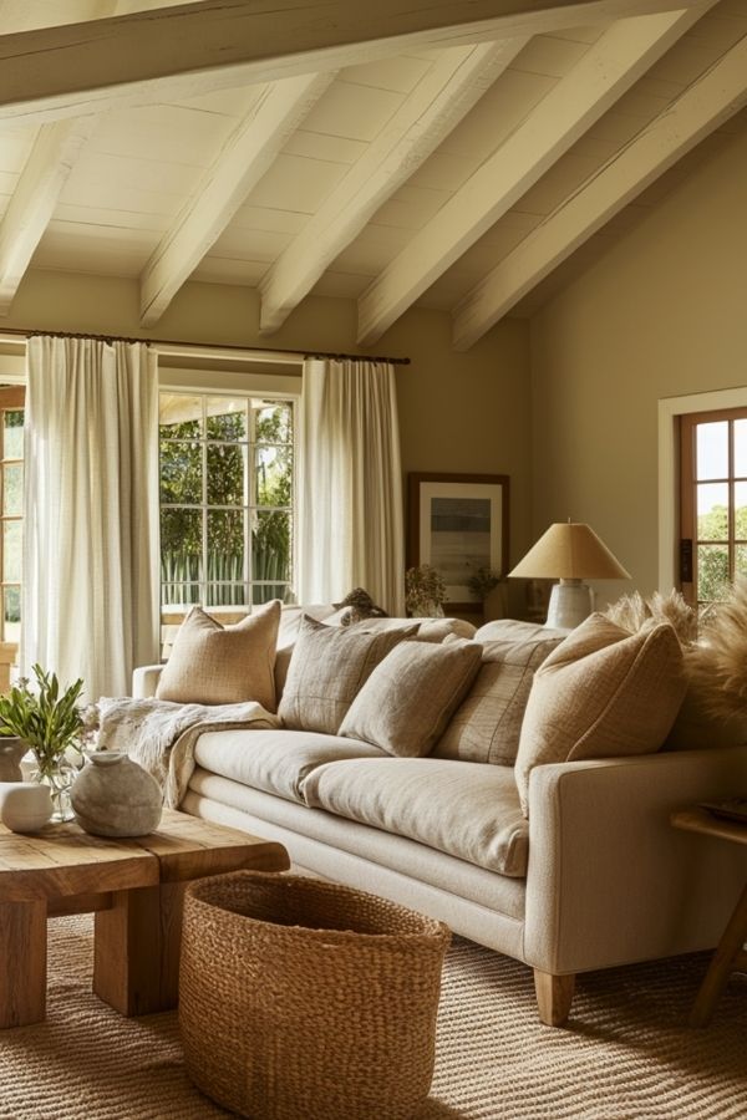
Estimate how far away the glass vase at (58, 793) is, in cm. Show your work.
Edges: (65, 756), (64, 822)
True size ≈ 16.9 cm
Size in pixels = √((65 - 64)² + (822 - 756)²) = 66 px
Focal length ≈ 1260 px
Distance = focal length × true size / size in pixels = 1260 × 16.9 / 66 = 322.6 cm
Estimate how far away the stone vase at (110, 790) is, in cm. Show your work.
Edges: (70, 796), (162, 796)
True size ≈ 22.4 cm
Size in pixels = 162 - 70 = 92 px
Distance = focal length × true size / size in pixels = 1260 × 22.4 / 92 = 306.8 cm
